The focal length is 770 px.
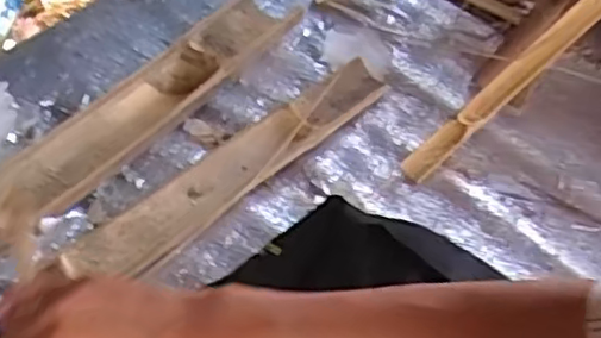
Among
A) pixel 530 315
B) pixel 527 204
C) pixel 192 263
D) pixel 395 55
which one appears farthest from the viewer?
pixel 395 55

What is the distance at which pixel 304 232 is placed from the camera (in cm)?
75.0

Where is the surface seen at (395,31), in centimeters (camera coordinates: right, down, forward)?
(13.7, -19.8, 111.3)

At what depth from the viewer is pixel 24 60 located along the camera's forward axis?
1.008m

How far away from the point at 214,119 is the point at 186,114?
45 mm

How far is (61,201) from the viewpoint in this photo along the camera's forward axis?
0.834m

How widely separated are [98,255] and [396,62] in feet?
1.615

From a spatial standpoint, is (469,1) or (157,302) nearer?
(157,302)

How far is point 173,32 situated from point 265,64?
148mm

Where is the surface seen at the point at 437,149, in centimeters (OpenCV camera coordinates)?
(16.8, -2.4, 95.5)

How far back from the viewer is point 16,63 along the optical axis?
99.9 cm

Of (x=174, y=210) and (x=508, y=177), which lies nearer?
(x=174, y=210)

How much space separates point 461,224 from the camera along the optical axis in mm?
922

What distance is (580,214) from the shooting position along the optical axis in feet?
3.065

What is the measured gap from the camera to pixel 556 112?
3.386ft

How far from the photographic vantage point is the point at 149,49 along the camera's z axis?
3.426ft

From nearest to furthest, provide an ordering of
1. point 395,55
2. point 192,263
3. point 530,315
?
1. point 530,315
2. point 192,263
3. point 395,55

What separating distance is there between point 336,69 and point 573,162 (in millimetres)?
329

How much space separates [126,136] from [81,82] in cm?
10.9

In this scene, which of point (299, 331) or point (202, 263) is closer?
point (299, 331)

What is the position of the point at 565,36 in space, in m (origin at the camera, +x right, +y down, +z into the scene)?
(0.342, -0.171, 1.006)

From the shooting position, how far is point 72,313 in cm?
48.5

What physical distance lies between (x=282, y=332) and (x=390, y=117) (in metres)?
0.567
